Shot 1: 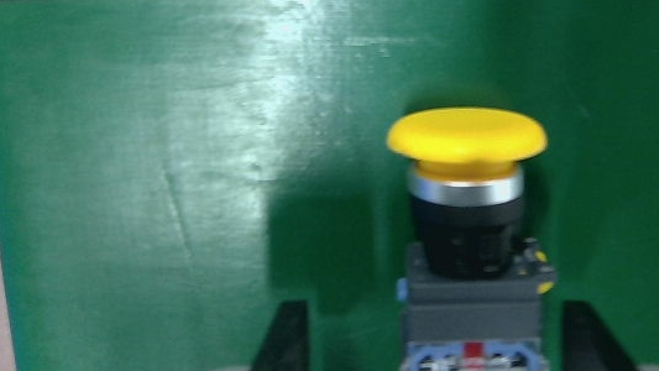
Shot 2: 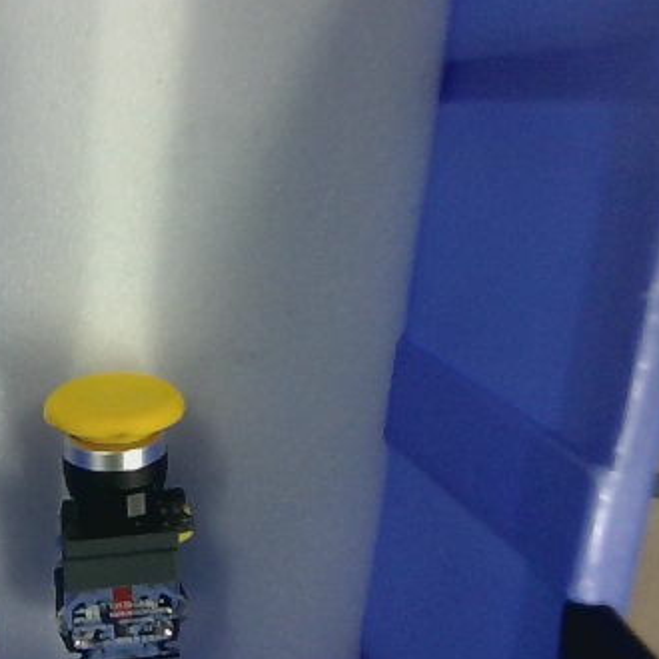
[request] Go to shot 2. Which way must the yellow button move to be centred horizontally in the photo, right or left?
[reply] right
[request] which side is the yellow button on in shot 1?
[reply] right
